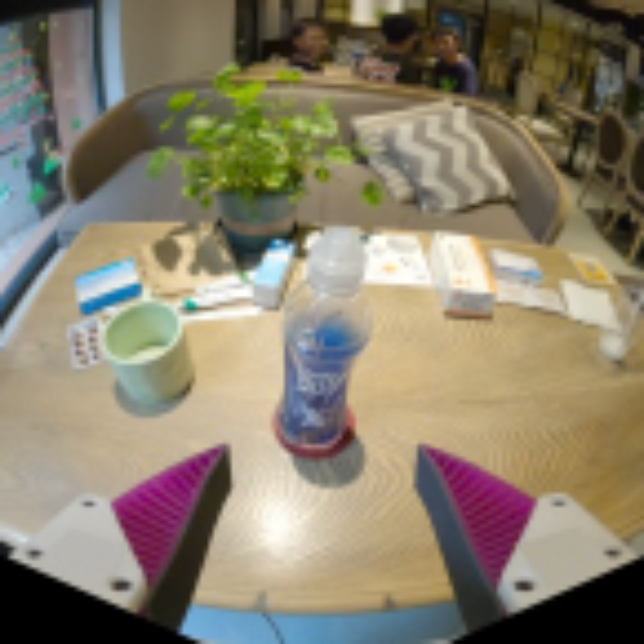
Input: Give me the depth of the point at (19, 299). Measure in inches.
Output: 45.9 in
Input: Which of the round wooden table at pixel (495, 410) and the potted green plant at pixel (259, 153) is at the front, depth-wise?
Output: The round wooden table
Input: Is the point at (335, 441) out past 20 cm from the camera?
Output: Yes
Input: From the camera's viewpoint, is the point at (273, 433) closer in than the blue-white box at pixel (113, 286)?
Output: Yes
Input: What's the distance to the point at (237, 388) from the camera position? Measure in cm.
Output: 44.2 cm
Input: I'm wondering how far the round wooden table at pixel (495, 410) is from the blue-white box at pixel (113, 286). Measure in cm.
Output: 55.1 cm
